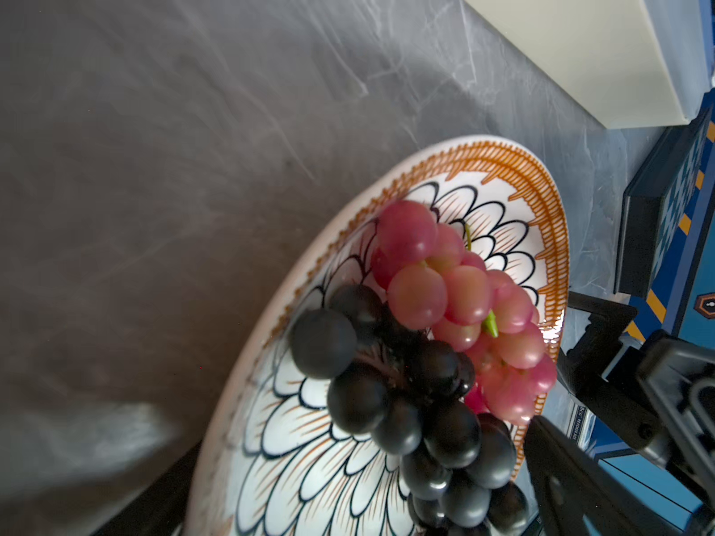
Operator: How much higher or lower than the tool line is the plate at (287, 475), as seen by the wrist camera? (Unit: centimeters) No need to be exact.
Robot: Down by 1 cm
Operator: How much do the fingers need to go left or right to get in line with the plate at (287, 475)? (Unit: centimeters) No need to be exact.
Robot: Left by 3 cm
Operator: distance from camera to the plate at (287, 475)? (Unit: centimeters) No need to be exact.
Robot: 9 cm
